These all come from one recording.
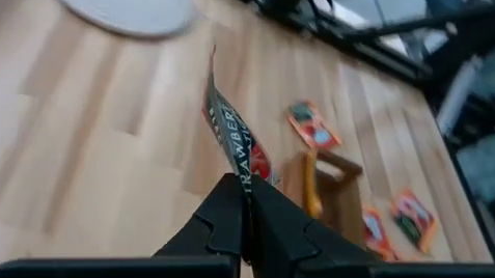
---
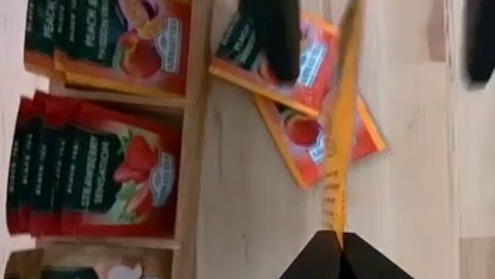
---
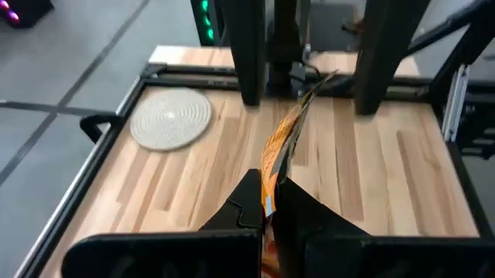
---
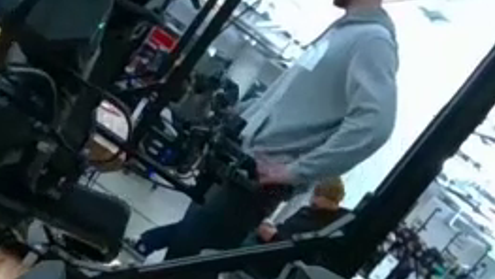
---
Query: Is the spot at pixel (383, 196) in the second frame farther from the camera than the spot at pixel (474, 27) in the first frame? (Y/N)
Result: N
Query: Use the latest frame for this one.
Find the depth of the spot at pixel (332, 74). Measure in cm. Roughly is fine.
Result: 211 cm
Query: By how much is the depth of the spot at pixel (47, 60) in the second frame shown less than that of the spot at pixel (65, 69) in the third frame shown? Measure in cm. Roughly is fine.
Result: 199 cm
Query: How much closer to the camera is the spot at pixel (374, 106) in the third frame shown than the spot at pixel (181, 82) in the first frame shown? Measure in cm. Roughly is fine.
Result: 31 cm
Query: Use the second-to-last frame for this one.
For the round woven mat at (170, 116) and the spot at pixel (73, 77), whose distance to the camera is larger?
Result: the spot at pixel (73, 77)
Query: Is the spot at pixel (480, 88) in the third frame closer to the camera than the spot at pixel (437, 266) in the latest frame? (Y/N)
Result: Y
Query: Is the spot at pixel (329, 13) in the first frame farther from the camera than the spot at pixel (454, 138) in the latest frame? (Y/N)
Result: N
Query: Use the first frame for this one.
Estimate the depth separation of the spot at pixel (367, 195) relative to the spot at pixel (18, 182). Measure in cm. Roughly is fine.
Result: 21 cm
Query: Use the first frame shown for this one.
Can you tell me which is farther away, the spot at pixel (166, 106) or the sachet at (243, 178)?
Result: the spot at pixel (166, 106)
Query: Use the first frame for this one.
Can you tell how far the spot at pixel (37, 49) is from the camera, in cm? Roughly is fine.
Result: 32 cm
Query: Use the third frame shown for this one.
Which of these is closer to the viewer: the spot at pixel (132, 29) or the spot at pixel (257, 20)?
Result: the spot at pixel (257, 20)
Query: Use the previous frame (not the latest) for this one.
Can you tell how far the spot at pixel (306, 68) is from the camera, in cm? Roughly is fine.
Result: 66 cm
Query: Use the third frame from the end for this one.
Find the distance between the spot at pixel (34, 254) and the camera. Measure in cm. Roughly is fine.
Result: 23 cm
